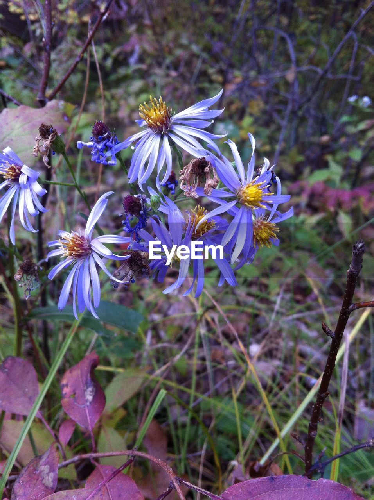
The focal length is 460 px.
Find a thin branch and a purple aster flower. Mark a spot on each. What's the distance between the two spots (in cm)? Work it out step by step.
Thin branch: at (333, 352), depth: about 12.0 cm
Purple aster flower: at (243, 197), depth: about 12.2 cm
Difference in the image plane: about 4.7 cm
Depth difference = 12.2 - 12.0 = 0.2 cm
Straight-line distance = sqrt(difference in the image plane^2 + depth difference^2) = sqrt(4.7^2 + 0.2^2) = 4.7 cm
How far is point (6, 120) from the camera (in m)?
0.149
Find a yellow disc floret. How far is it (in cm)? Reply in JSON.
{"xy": [156, 115], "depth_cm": 13.1}
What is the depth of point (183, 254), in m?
0.117
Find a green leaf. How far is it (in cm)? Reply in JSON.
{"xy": [92, 322], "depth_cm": 17.3}
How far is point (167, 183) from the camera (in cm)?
13.6
